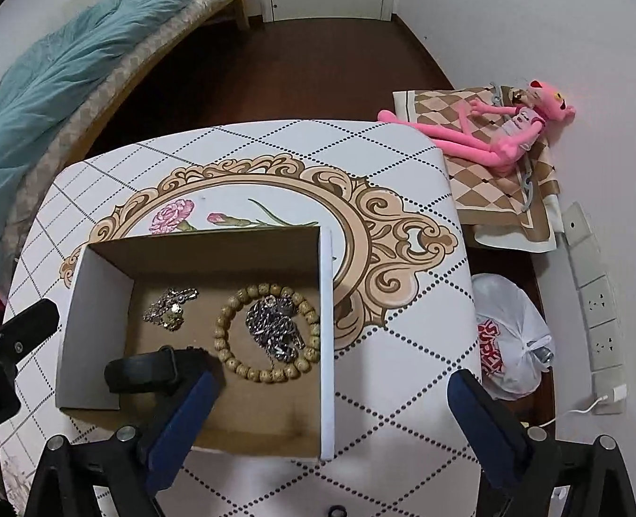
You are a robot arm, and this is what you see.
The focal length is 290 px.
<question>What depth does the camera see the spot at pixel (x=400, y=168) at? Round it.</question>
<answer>11 inches</answer>
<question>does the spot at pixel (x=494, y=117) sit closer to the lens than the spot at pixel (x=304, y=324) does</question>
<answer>Nope</answer>
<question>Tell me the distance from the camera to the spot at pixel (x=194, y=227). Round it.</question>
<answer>10 inches</answer>
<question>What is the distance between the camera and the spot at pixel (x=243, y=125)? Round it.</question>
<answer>12 inches</answer>
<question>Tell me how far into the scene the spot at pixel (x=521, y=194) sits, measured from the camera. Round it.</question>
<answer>21 inches</answer>
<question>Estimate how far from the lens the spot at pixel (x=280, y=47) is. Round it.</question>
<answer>54 inches</answer>
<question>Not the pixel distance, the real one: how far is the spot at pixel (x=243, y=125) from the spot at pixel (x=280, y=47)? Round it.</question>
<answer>60 inches</answer>
